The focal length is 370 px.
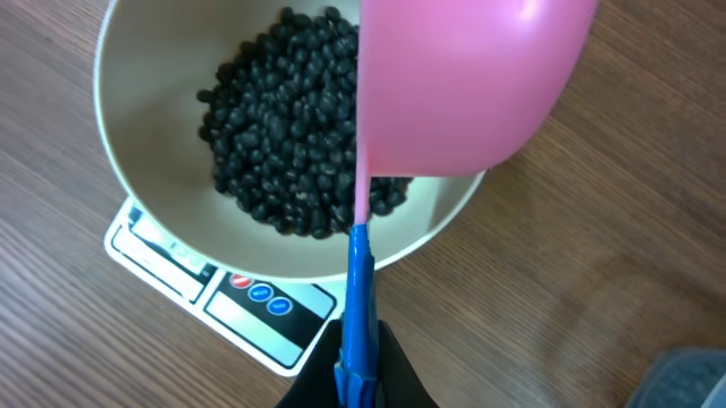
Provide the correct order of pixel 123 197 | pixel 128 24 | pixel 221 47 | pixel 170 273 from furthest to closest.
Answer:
pixel 123 197 → pixel 170 273 → pixel 221 47 → pixel 128 24

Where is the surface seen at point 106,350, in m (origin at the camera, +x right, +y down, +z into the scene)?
(-0.170, 0.099, 0.244)

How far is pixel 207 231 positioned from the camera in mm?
163

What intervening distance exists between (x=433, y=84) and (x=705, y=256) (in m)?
0.281

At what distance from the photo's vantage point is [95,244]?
24.8cm

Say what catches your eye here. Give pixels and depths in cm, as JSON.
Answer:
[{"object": "pink scoop", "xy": [465, 90], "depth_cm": 7.8}]

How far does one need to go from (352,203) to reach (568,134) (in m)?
0.165

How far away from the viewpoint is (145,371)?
243 mm

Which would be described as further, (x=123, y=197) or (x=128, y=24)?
(x=123, y=197)

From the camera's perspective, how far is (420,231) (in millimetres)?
153

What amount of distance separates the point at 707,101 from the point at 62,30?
45.1 centimetres

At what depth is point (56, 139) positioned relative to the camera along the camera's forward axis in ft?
0.825

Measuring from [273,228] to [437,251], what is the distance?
112mm

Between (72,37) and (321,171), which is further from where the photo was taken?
(72,37)

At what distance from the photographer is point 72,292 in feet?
0.808

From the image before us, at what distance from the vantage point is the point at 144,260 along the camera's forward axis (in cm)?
22.9

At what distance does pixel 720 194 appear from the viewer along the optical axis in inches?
9.76

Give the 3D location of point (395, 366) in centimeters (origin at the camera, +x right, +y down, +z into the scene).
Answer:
(0.7, 3.0, 6.8)
